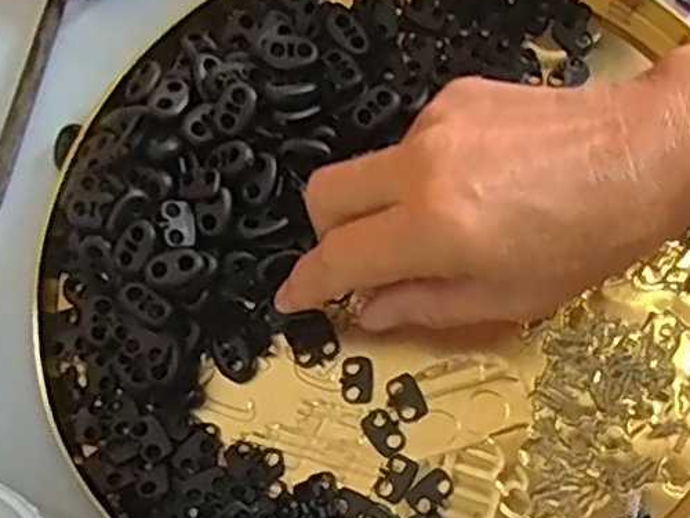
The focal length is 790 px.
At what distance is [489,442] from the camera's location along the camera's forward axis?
29.9 centimetres

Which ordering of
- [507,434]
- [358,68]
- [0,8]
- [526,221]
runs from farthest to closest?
[0,8]
[358,68]
[507,434]
[526,221]

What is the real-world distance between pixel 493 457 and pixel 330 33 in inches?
7.37

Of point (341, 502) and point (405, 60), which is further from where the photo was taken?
point (405, 60)

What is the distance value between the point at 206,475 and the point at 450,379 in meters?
0.101

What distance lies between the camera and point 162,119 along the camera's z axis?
33.2 centimetres

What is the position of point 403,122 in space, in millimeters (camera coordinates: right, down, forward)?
(25, -55, 335)

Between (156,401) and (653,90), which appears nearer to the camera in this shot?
(653,90)

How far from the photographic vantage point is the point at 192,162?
0.331 m

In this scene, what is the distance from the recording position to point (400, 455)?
0.304 metres

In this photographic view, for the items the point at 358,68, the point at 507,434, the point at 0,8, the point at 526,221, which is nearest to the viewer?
the point at 526,221

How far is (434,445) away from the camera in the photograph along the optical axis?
30.3 cm

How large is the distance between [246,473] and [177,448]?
0.094 feet

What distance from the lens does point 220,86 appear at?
33.6cm

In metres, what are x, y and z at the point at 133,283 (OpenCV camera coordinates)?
(-0.080, 0.011, 0.323)

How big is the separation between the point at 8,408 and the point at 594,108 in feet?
0.834

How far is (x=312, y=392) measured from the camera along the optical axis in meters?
0.318

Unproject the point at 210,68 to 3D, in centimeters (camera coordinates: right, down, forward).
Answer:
(-5.2, -7.5, 34.2)

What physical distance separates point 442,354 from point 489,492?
2.31 inches

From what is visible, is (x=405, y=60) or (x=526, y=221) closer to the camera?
(x=526, y=221)

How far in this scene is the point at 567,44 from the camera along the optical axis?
344mm

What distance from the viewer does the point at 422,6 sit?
36.1 centimetres

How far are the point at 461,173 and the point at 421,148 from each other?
0.70 inches
